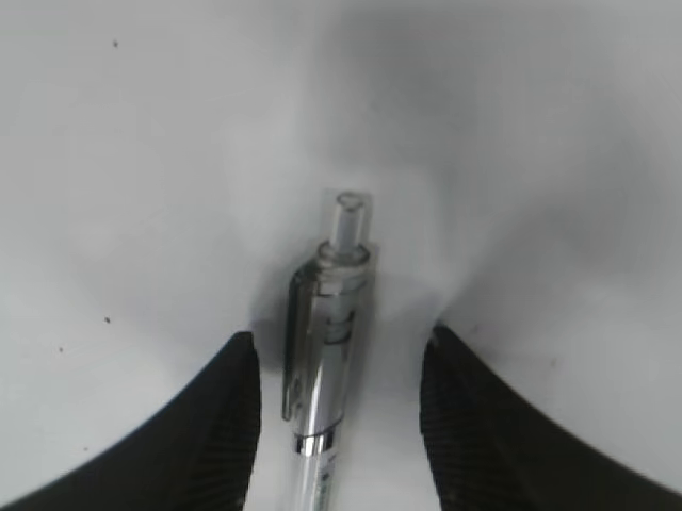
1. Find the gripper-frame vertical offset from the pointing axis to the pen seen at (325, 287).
up 0.021 m
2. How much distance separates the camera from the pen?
0.104 m
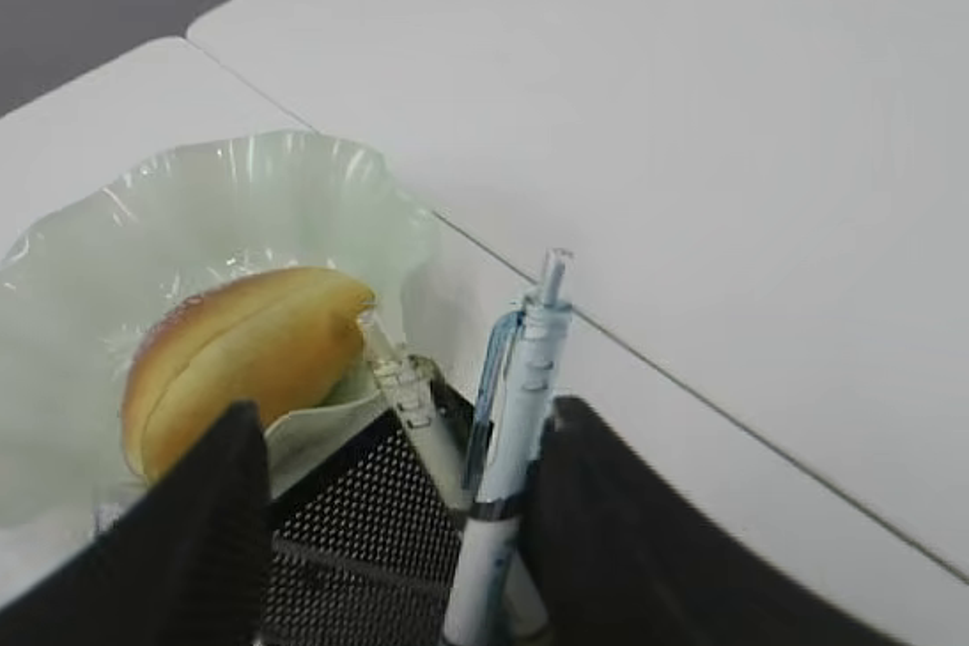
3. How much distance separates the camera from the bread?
0.321 m
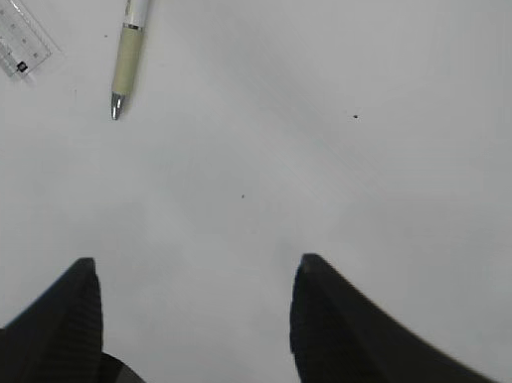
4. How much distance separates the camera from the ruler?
0.290 m
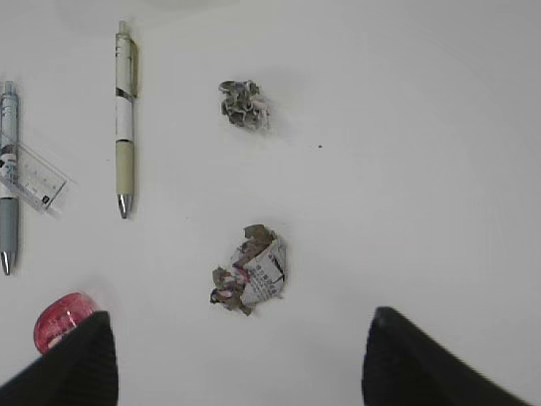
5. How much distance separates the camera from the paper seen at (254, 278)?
0.294 m
